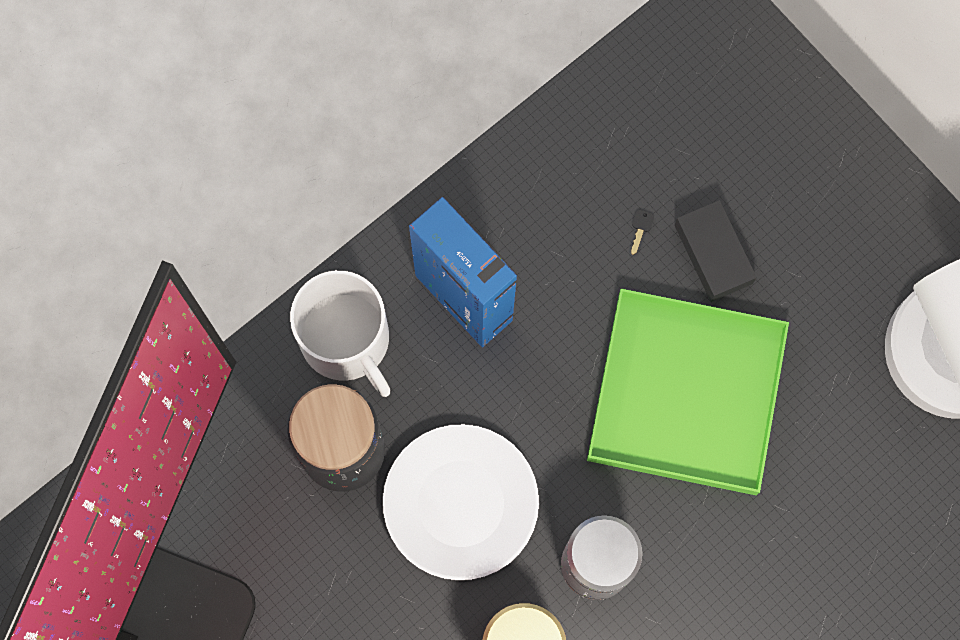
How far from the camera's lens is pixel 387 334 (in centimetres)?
171.2

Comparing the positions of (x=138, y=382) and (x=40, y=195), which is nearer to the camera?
(x=138, y=382)

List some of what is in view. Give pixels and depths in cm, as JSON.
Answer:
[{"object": "mug", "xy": [342, 327], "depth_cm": 174.0}, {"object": "key", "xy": [641, 226], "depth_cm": 176.5}]

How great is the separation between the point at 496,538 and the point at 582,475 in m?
0.102

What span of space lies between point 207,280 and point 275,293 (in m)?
0.104

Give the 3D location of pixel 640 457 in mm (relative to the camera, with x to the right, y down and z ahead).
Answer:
(153, 131, 1714)

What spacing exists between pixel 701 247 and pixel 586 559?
0.344 meters

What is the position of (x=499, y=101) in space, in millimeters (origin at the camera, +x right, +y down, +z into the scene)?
(30, -333, 2748)

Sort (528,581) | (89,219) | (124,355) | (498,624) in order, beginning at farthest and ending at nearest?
(89,219), (528,581), (498,624), (124,355)

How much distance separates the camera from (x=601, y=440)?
1718mm

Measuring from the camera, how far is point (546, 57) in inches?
108.80

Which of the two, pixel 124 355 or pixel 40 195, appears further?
pixel 40 195

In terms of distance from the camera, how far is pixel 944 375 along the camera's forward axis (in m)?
1.693

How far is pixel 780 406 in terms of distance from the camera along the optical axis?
1729 mm

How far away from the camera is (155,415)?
1.368 meters

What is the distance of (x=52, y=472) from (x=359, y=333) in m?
1.037

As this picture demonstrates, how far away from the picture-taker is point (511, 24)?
9.105 ft

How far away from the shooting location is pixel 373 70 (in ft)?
9.049
